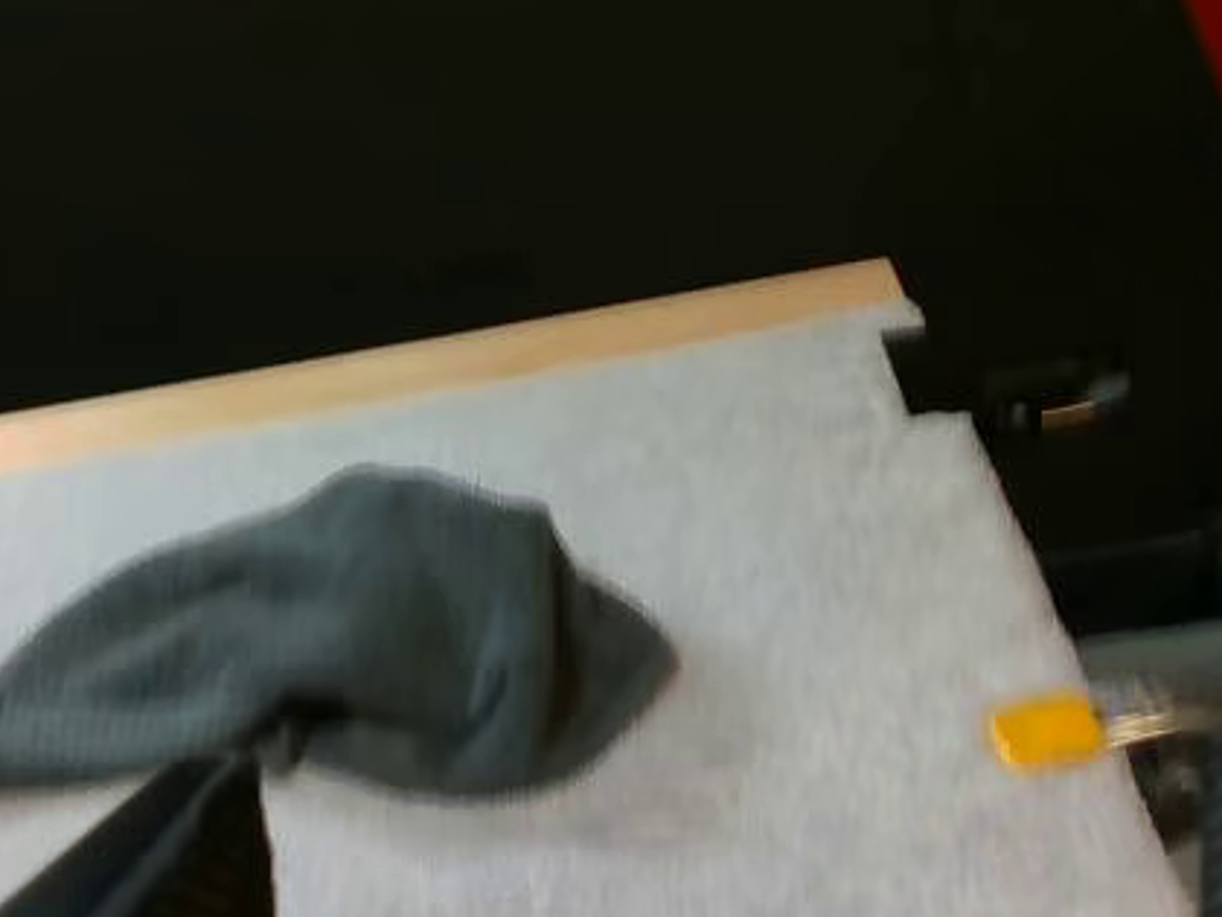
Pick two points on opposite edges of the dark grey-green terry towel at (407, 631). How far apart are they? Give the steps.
Actual span ≈ 22.2 cm
Opposite edges: (39, 631), (656, 631)
Span in the image = 656 − 39 = 617 px
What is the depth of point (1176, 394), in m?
1.10
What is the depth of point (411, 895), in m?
0.54
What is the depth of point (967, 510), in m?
0.64
